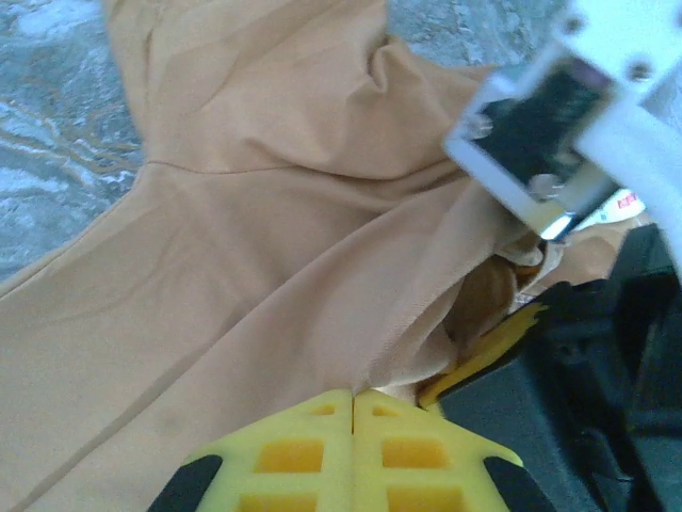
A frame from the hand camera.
Work out how far point 523,339 is from the camera's viewpoint. (Unit: cm)

About 11.7 cm

Please tell me the depth of point 635,66 as seen from the camera. (Unit: cm)

About 7.5 cm

Which is farther out, point 425,45 or point 594,99?

Point 425,45

Where along the depth axis is point 196,413, counting from the camera? (Unit: cm)

About 16.9 cm

What's the z-distance of point 243,180 from the camera? (Unit: cm)

About 18.6 cm

